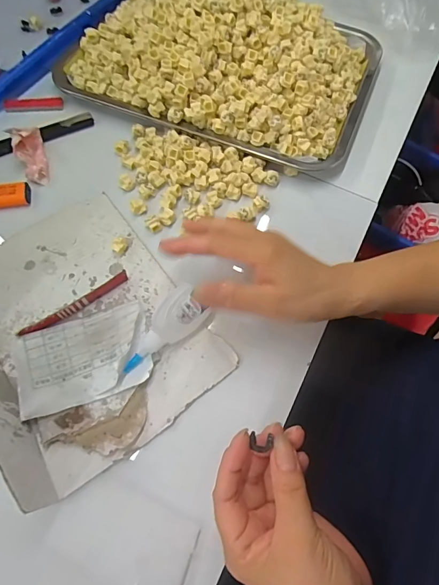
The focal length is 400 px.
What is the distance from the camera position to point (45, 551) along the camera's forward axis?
0.923 ft

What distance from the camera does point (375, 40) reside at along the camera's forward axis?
49.8cm

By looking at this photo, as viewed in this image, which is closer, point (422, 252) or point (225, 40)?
point (422, 252)

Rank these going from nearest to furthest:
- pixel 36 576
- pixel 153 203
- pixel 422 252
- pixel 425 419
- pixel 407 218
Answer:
pixel 36 576
pixel 422 252
pixel 153 203
pixel 425 419
pixel 407 218

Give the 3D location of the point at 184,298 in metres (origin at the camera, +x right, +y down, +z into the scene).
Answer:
(-0.029, 0.005, 0.335)

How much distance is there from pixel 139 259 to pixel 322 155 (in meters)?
0.227

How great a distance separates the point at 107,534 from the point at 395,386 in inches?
14.23

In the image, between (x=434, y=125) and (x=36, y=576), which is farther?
(x=434, y=125)

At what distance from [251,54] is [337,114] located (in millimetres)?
115

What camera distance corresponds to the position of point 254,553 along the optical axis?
0.238m

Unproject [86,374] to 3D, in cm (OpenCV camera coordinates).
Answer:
(-10.7, 6.6, 32.5)

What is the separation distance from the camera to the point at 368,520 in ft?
1.369

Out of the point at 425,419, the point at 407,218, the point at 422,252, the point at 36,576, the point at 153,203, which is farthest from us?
the point at 407,218

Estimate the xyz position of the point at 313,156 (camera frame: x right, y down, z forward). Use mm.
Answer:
(101, -146, 419)

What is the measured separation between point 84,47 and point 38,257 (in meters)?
0.285

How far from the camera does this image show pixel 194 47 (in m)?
0.425

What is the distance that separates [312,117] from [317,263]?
207 millimetres

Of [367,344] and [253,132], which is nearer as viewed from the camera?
[253,132]

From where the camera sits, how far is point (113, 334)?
0.338m

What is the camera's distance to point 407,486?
1.415 feet

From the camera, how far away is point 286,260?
0.996ft

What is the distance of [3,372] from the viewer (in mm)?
327

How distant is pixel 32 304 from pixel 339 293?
0.867ft
